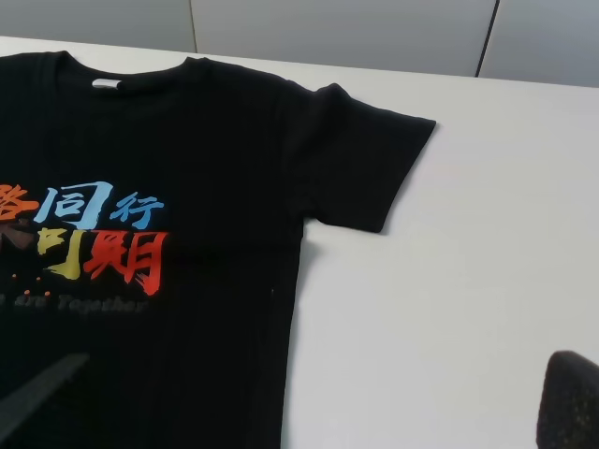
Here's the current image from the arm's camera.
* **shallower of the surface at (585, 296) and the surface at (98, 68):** the surface at (585, 296)
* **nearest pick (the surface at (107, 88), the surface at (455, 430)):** the surface at (455, 430)
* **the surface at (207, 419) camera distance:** 37 cm
